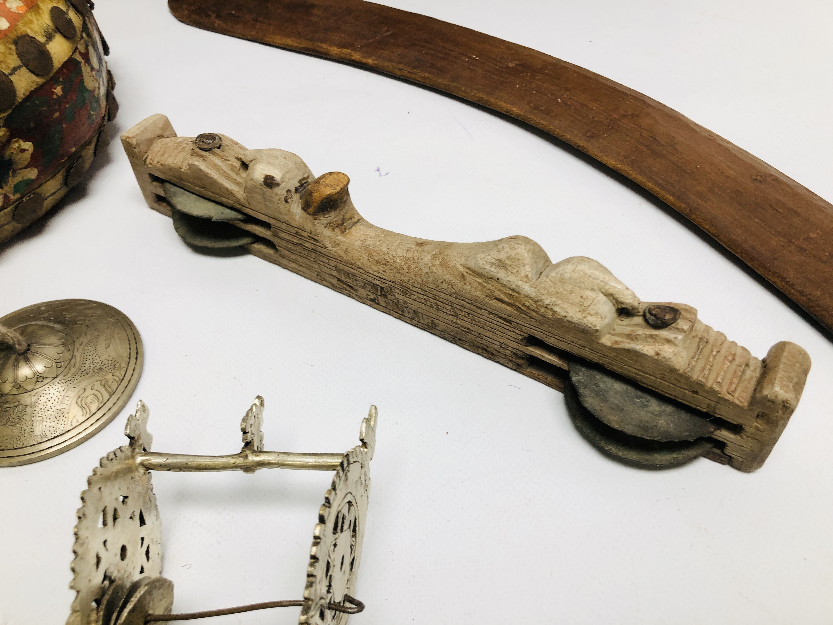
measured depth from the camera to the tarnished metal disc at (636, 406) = 33.6cm
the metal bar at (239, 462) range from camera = 31.7cm
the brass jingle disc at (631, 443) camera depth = 34.6cm
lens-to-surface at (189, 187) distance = 40.9cm
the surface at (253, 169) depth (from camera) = 38.1cm
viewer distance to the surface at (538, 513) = 34.5cm
